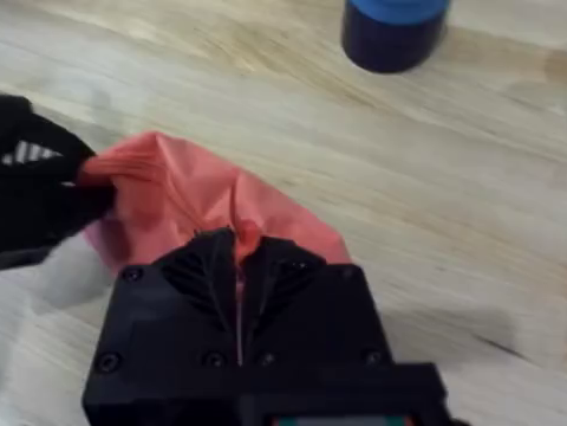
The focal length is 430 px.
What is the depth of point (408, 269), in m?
0.30
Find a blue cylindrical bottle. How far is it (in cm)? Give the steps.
Position in the image: (392, 27)
Edges: (343, 36), (438, 36)
Size in pixels = 438 - 343 = 95 px
True size ≈ 6.9 cm
Depth = focal length × true size / size in pixels = 430 × 6.9 / 95 = 31.2 cm
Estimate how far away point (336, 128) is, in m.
0.34
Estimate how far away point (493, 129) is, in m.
0.32
